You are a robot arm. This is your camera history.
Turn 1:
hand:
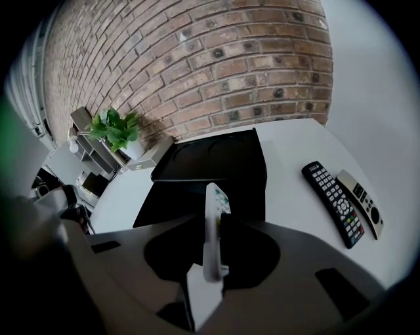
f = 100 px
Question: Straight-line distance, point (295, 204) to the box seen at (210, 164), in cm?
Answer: 18.2

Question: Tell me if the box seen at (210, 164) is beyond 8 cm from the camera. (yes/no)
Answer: yes

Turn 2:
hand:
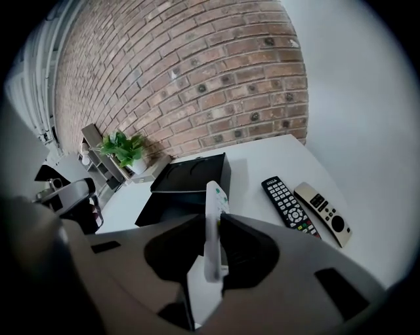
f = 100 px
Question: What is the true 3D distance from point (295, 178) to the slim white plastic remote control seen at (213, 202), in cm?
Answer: 26.1

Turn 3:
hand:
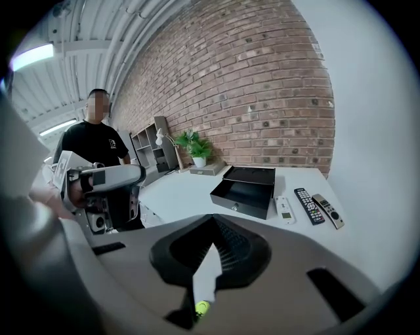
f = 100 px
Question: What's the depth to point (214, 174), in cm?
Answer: 70.1

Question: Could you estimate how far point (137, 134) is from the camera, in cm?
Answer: 118.4

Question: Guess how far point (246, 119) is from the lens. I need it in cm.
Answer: 61.0

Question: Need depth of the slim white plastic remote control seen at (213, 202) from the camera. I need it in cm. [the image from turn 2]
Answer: 11.4

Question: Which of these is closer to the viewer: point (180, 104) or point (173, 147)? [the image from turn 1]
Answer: point (173, 147)

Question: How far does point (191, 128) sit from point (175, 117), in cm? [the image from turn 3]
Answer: 23.0

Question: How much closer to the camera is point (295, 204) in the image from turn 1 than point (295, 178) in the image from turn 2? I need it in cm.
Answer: 8.5

